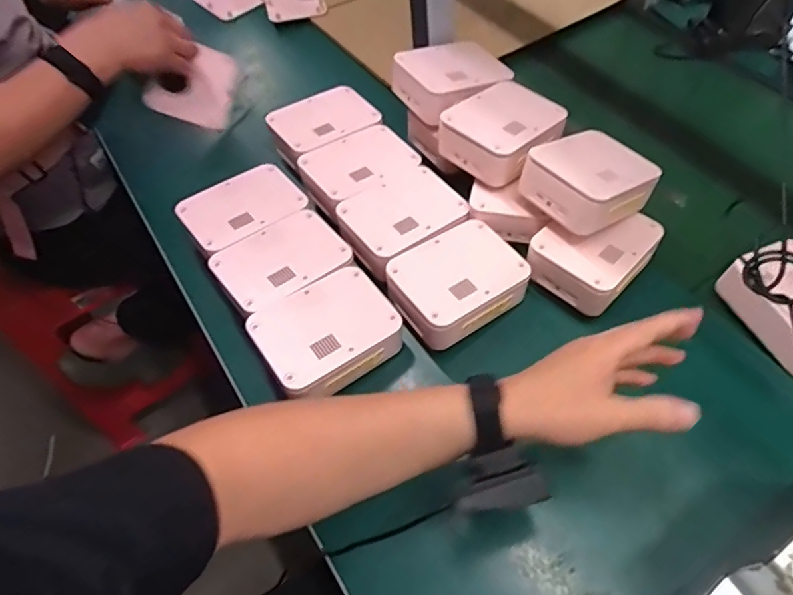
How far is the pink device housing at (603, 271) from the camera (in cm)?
56.3
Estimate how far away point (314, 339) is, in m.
0.506
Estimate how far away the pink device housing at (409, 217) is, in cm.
60.2
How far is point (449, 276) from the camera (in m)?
0.529
